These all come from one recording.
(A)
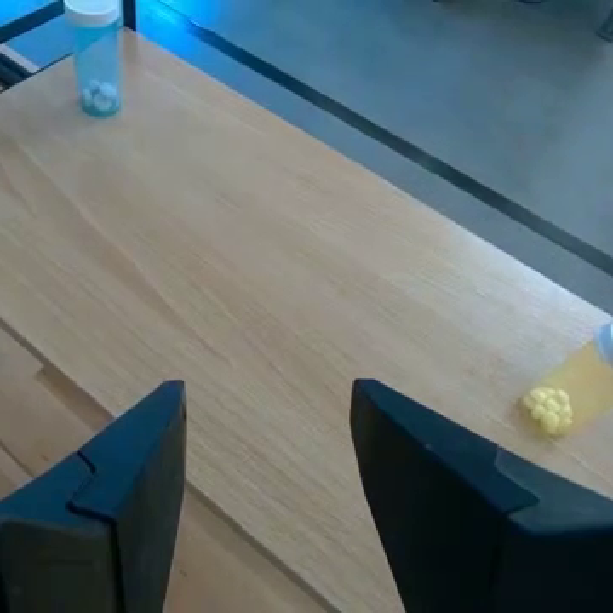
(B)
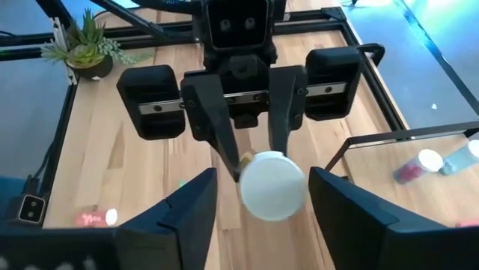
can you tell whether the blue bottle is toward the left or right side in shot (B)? right
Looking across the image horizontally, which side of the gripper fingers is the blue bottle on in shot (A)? left
